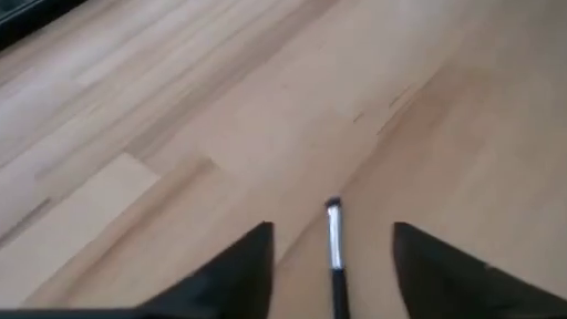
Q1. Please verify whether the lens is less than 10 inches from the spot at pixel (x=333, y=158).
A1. yes

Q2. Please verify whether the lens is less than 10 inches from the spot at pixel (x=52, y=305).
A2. yes

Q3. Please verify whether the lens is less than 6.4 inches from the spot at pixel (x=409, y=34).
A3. no

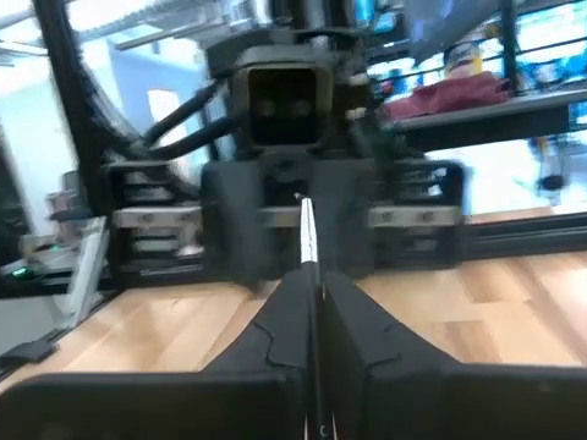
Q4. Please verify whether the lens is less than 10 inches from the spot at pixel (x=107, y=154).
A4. no

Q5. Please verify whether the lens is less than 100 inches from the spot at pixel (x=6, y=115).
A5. no

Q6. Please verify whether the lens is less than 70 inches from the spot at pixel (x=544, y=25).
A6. no

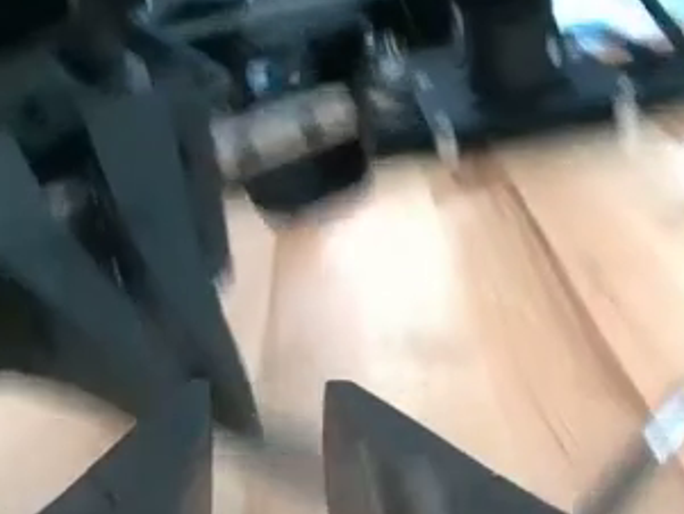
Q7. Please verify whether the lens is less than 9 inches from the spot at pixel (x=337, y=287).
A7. no

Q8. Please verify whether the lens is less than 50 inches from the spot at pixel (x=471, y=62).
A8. yes

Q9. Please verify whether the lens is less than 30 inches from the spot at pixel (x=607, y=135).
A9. yes

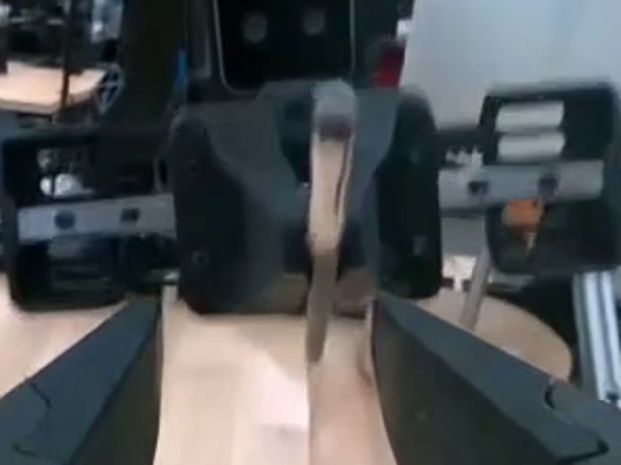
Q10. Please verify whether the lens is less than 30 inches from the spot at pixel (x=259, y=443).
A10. yes

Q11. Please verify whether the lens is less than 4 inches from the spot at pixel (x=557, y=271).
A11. no

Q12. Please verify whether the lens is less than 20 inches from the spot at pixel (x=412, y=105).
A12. yes

